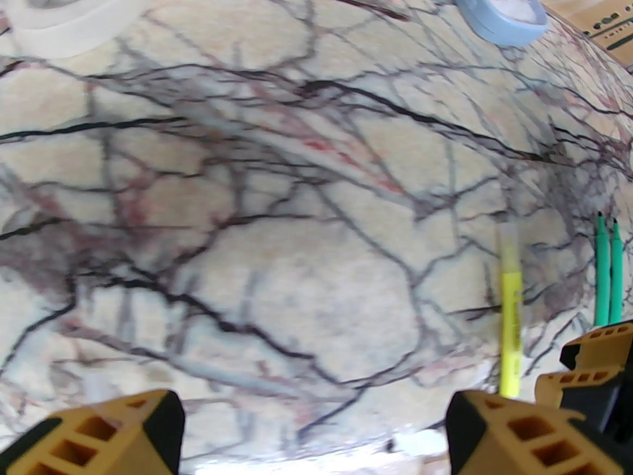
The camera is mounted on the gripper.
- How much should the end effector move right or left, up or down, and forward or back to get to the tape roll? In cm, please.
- 14.8 cm left; 12.5 cm up; 12.2 cm forward
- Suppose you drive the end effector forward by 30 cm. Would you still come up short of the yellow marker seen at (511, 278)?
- no
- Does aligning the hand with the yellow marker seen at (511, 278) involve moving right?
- yes
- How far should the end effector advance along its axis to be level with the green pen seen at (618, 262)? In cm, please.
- roughly 16.3 cm
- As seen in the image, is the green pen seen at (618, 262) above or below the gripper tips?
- above
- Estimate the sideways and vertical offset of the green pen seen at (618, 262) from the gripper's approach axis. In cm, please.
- 34.2 cm right; 7.5 cm down
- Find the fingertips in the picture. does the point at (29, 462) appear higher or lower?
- lower
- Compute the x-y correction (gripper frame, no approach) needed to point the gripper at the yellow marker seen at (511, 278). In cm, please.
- 15.4 cm right; 5.4 cm down
